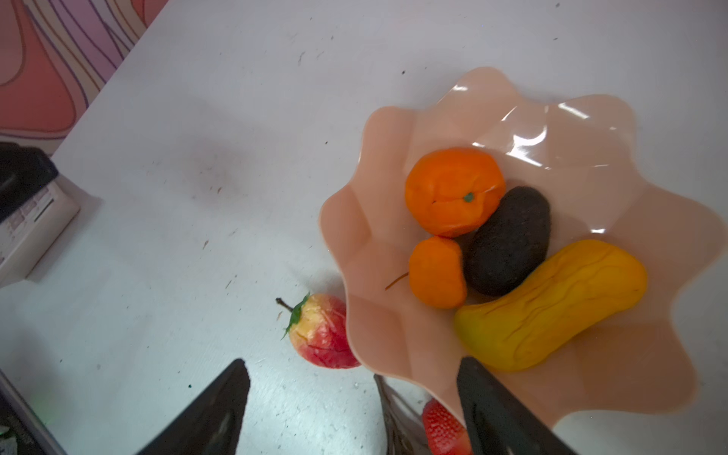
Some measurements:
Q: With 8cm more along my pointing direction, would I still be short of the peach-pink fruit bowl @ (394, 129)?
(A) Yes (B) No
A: (A) Yes
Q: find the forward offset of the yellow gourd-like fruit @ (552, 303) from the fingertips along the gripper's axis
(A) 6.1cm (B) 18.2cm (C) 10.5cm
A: (A) 6.1cm
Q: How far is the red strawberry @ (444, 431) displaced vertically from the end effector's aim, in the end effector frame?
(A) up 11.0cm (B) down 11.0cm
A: (B) down 11.0cm
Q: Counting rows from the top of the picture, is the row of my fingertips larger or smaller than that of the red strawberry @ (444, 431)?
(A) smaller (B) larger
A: (A) smaller
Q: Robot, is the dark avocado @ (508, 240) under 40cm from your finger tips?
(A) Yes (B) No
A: (A) Yes
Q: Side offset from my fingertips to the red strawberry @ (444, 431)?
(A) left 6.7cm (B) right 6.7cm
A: (B) right 6.7cm
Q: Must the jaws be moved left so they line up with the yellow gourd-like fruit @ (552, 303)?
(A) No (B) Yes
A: (A) No
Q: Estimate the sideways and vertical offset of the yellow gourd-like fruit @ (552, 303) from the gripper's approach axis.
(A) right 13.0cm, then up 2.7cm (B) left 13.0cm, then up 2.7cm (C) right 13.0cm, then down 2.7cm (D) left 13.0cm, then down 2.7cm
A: (C) right 13.0cm, then down 2.7cm
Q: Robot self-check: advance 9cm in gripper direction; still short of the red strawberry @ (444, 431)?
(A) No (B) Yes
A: (A) No
